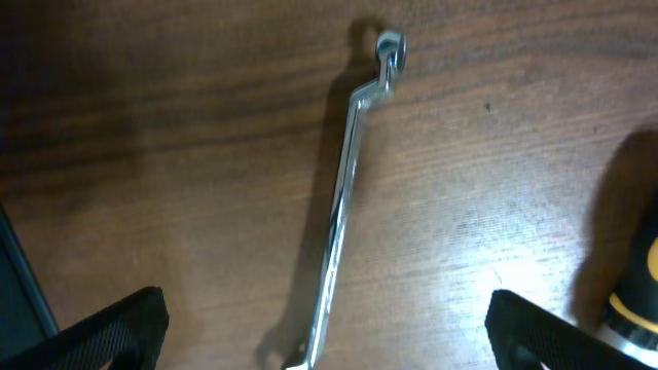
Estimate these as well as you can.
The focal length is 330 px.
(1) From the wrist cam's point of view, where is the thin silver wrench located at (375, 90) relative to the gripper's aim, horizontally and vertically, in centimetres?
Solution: 1.9 centimeters to the right, 5.0 centimeters up
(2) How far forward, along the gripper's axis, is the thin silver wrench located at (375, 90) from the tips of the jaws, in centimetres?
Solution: 6.1 centimeters
